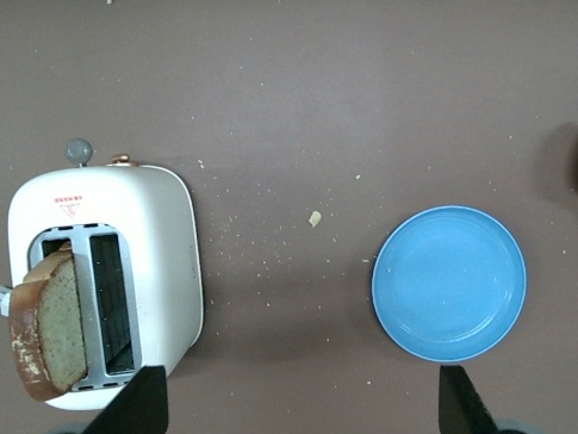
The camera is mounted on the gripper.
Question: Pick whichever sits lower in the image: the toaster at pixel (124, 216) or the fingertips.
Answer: The fingertips are lower in the image.

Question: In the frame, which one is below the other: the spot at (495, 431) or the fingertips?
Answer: In the frame, the spot at (495, 431) is below the fingertips.

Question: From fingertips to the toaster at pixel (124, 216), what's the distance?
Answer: 305 mm from the fingertips.

